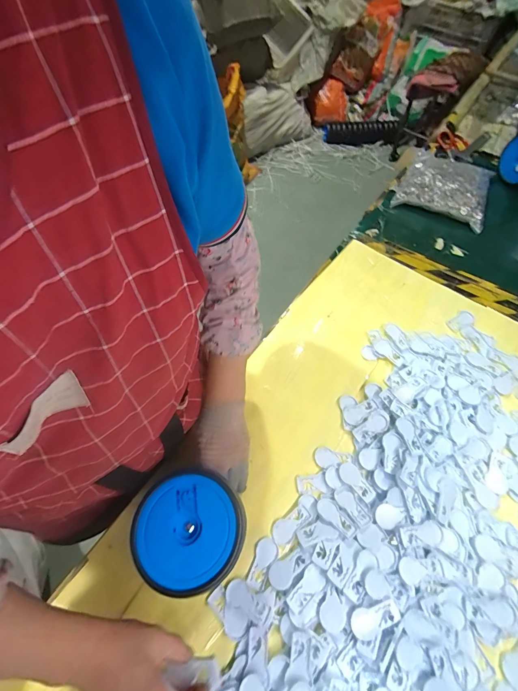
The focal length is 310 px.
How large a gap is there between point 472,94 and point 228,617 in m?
1.90

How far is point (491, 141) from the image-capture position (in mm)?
1104

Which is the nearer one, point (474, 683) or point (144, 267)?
point (144, 267)

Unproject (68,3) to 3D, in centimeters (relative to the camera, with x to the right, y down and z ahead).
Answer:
(-8.8, -15.7, 14.4)

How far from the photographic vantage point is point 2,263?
151 mm

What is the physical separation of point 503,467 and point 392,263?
1.540 ft

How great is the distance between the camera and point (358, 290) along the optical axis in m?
0.73

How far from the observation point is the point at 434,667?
0.39m

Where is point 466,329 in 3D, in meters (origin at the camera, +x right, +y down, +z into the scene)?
(0.434, -0.033, 0.656)

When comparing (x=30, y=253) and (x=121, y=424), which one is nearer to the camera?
(x=30, y=253)

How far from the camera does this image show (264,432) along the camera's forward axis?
54.7cm

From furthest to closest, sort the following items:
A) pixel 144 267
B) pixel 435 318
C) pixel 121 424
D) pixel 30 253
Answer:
pixel 435 318, pixel 121 424, pixel 144 267, pixel 30 253

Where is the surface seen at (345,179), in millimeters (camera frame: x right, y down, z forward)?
(574, -1103, 2082)

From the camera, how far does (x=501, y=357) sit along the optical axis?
61.3 centimetres

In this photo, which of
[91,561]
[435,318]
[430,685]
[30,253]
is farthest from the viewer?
[435,318]

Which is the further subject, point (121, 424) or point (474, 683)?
point (474, 683)

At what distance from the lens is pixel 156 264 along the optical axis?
8.76 inches

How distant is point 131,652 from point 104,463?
0.629ft

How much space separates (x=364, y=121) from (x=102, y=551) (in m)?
2.87

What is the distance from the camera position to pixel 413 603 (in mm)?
419

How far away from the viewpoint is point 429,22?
1951 millimetres

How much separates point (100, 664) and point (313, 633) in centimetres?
25.5
